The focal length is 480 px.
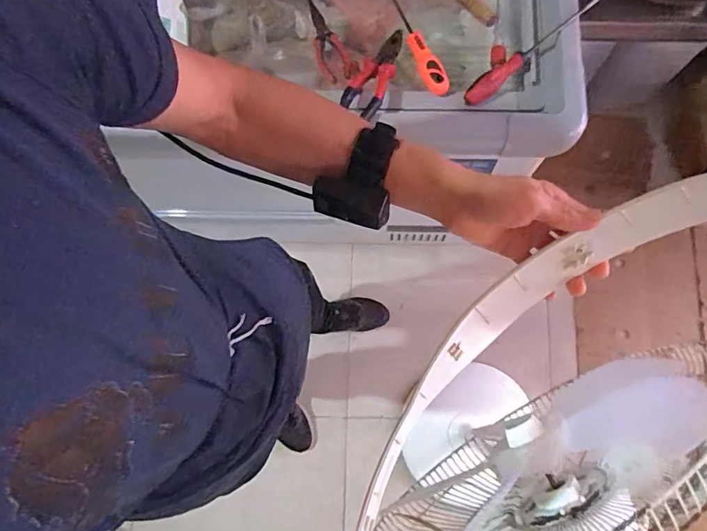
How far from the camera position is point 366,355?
139.9cm

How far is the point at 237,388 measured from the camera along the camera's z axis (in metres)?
0.476

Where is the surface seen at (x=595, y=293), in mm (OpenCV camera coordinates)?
(728, 82, 1401)

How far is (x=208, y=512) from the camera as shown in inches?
53.18

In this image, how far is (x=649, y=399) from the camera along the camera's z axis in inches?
16.70

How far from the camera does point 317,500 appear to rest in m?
1.366

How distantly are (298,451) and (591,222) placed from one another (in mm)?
1144

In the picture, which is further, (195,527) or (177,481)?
(195,527)

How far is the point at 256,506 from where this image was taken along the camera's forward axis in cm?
136.1

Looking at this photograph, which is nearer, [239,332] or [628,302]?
[239,332]

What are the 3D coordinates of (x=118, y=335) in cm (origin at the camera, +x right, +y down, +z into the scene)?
(-13.4, 4.0, 29.0)

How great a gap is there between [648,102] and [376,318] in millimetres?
1031

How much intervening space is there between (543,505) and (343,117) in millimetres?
437

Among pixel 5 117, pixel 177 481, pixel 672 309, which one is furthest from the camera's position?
pixel 672 309

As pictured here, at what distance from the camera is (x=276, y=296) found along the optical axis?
0.578m

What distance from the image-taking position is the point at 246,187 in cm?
110.1

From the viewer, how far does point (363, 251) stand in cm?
146.5

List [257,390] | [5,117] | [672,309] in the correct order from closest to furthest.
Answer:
[5,117] < [257,390] < [672,309]

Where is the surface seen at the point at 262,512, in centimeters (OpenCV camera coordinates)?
(-24.4, 67.4, 135.9)

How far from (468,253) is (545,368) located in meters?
0.395

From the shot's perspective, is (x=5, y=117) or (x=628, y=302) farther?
(x=628, y=302)

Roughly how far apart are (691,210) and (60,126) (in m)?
0.432

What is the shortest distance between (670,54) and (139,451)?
1372 millimetres
